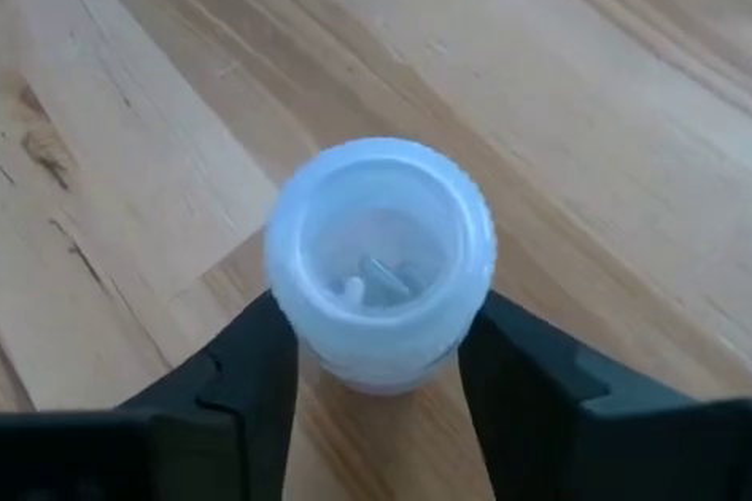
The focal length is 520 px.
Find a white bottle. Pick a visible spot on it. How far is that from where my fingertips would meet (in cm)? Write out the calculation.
Where the fingertips would meet: pixel (381, 302), depth ≈ 10.9 cm
White bottle: pixel (380, 239), depth ≈ 8.0 cm
Ahead = object depth - fingertip depth = 8.0 - 10.9 = -2.9 cm
Right of the fingertips ≈ -0.3 cm
Down from the fingertips ≈ -1.5 cm
Distance = sqrt(ahead^2 + right^2 + down^2) = sqrt((-2.9)^2 + (-0.3)^2 + (-1.5)^2) = 3.3 cm
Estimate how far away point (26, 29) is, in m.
0.195
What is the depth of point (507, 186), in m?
0.132
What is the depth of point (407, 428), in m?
0.116
